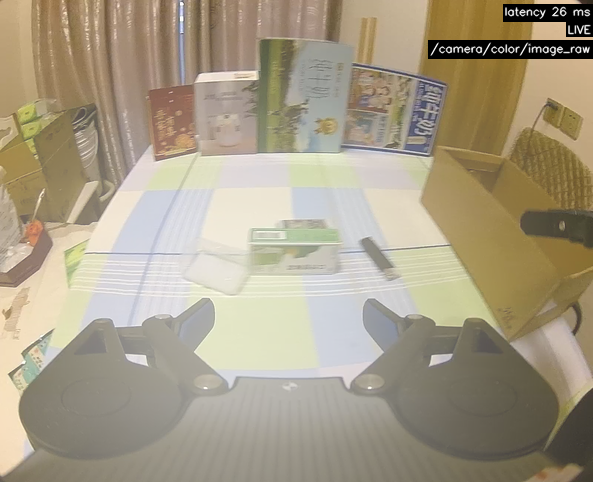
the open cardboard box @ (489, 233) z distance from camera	13.0 inches
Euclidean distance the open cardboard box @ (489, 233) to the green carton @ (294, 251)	11.3 inches
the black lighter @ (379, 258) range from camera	15.5 inches
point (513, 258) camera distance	11.1 inches
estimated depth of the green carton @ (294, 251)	13.7 inches
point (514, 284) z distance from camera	11.0 inches
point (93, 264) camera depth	13.8 inches
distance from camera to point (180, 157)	23.8 inches
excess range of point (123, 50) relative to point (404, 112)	15.7 inches
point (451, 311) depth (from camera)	13.0 inches
